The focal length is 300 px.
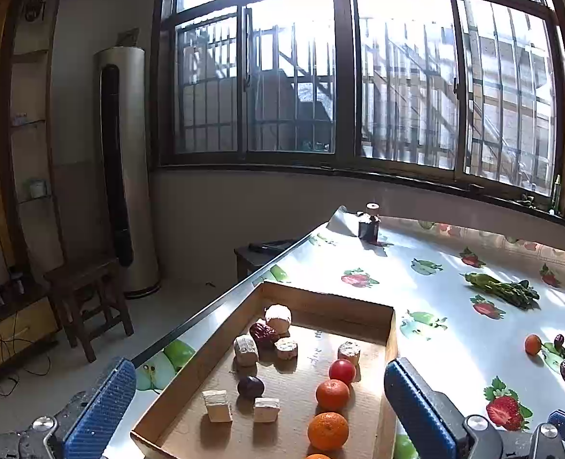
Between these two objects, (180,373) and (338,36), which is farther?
(338,36)

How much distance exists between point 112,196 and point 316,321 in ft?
5.65

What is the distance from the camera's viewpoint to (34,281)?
1.25m

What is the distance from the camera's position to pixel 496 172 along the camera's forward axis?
4.025 ft

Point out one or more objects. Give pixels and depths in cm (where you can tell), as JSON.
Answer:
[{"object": "tomato", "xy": [342, 371], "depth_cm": 28.0}, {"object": "cardboard tray", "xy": [391, 333]}, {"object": "dark plum", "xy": [251, 386], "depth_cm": 26.1}]

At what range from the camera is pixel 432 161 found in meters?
1.40

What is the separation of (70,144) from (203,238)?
111.2 cm

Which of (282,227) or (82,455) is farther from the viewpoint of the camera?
(282,227)

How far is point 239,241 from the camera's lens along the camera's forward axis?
182.6 centimetres

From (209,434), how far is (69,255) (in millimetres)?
1882

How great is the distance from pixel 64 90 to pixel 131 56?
472 mm

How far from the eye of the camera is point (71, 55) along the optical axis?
129.0cm

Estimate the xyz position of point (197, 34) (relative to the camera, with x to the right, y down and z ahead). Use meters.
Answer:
(-0.563, -1.426, 1.731)

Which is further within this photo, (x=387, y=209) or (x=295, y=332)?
(x=387, y=209)

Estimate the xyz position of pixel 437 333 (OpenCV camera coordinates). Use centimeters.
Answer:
(23.7, 14.6, 38.2)

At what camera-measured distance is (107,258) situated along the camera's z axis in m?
1.38

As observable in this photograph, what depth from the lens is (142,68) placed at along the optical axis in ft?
5.19

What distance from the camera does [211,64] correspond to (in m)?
1.75
